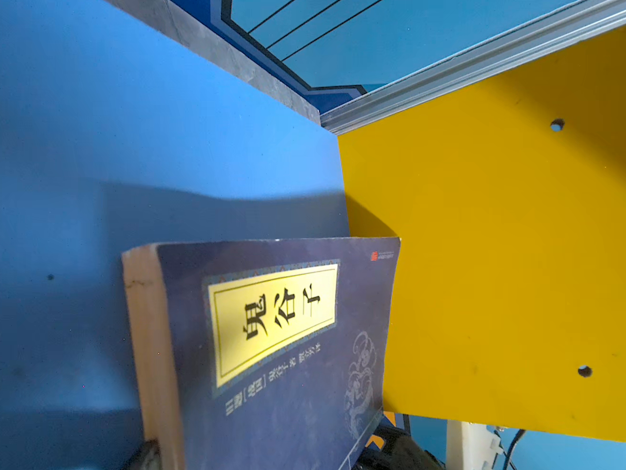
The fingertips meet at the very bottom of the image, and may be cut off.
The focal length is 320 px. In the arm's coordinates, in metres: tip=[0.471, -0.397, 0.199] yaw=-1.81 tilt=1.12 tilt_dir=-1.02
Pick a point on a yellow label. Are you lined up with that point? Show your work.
Yellow label: at (267, 310)
Where the gripper would land, going straight down: (233, 450)
Offset right in the picture: about 0.009 m
Offset up in the picture: about 0.043 m
Picture right, in the arm's axes = (cos(yaw), sin(yaw)) = (cos(-1.81), sin(-1.81)) = (-0.237, -0.972)
Picture up, in the arm's axes = (-sin(yaw), cos(yaw)) = (0.972, -0.237)
Move = offset right * picture right + offset up * picture up = 0.009 * (-0.237, -0.972) + 0.043 * (0.972, -0.237) = (0.040, -0.019) m
Goal = tip + move = (0.471, -0.397) + (0.040, -0.019) = (0.511, -0.416) m
Distance to move = sqrt(0.040^2 + (-0.019)^2) = 0.044 m
Lined up (within 0.02 m)? 0.044 >= 0.02, so no
